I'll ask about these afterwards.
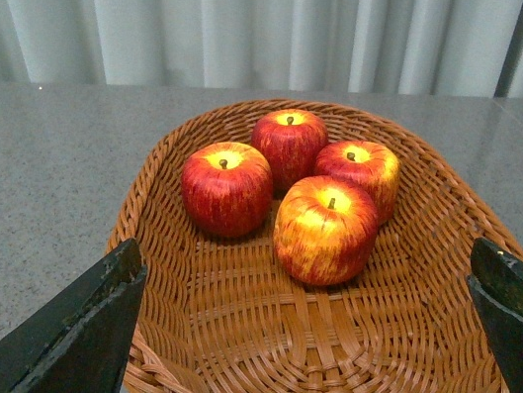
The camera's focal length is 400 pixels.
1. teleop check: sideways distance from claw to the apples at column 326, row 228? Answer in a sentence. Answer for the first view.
It's 3.0 cm to the right.
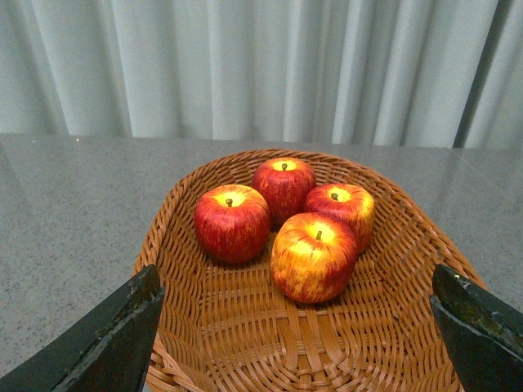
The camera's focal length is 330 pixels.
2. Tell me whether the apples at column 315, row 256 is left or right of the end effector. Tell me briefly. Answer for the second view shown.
Hmm, right.
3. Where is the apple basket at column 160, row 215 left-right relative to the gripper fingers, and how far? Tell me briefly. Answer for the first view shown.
Best guess: 8.2 cm to the left.
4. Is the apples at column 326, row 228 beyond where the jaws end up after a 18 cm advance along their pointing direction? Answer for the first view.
no
